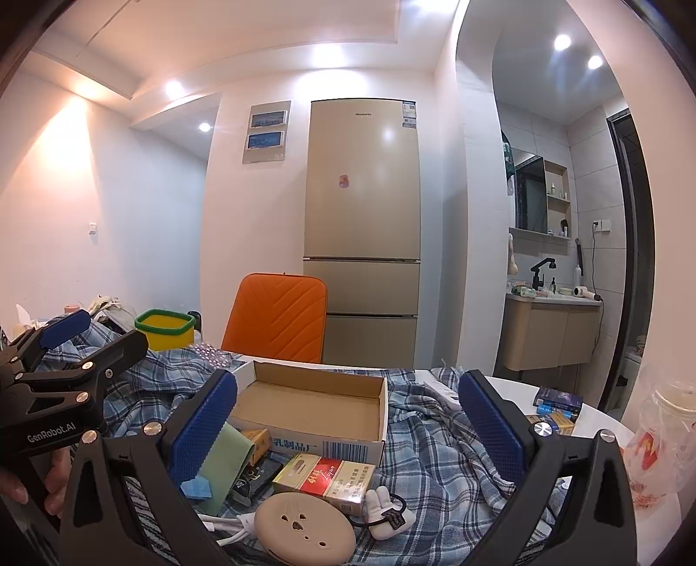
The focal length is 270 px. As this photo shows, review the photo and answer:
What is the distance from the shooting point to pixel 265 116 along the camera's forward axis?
160.1cm

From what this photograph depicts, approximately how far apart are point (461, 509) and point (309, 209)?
118.5 cm

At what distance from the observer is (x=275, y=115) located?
1596 millimetres

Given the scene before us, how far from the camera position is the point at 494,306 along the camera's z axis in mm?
1223

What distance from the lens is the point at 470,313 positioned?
4.067 feet

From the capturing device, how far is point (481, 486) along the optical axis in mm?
197

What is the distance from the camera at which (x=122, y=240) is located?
2048 mm

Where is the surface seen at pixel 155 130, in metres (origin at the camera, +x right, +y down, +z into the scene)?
(-2.182, -1.852, 2.015)

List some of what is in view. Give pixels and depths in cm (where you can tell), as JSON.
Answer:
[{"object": "plastic bottle", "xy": [661, 436]}, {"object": "cigarette box", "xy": [326, 477], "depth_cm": 21.3}, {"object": "hair tie", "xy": [385, 512]}]

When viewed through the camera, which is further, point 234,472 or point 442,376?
point 442,376

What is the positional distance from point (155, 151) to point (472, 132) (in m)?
3.24

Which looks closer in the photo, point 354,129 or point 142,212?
point 354,129

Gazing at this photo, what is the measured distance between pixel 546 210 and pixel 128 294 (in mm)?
3971

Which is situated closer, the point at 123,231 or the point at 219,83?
the point at 219,83

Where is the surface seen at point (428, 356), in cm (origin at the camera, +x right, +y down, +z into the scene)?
(55.6, 43.5, 176.1)

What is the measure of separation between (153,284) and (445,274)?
3090mm

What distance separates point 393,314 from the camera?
3.909ft

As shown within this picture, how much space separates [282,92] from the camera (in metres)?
1.57
